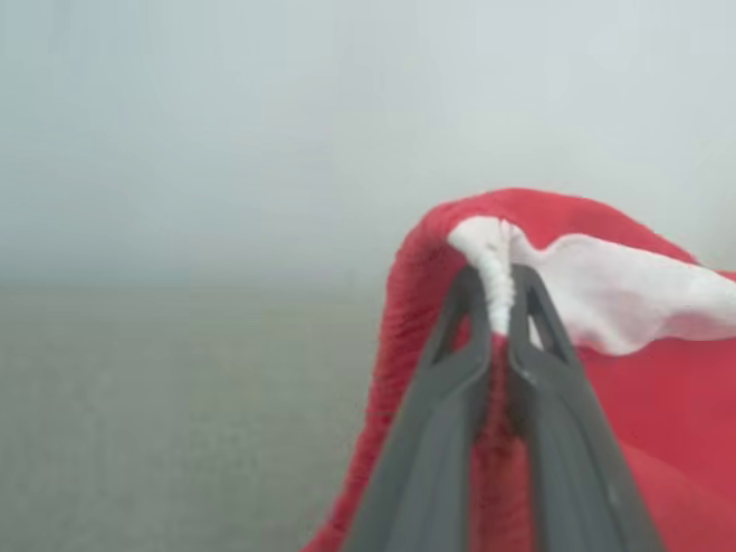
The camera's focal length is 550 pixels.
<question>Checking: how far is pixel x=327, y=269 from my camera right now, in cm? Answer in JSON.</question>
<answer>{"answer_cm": 58.4}</answer>
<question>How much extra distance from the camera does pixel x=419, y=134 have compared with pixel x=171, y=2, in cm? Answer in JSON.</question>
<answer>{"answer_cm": 10.2}</answer>
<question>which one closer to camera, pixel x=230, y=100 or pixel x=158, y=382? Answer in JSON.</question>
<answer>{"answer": "pixel x=158, y=382"}</answer>
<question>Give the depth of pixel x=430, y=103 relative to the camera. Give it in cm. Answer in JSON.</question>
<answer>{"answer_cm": 48.5}</answer>
